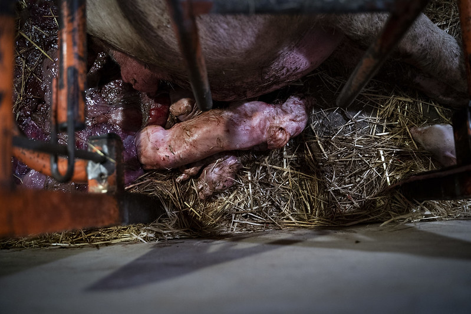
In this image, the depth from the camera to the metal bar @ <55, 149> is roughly 49 centimetres.
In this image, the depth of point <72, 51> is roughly 51 centimetres.
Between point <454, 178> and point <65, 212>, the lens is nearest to point <65, 212>.
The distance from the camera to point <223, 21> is 59 centimetres.
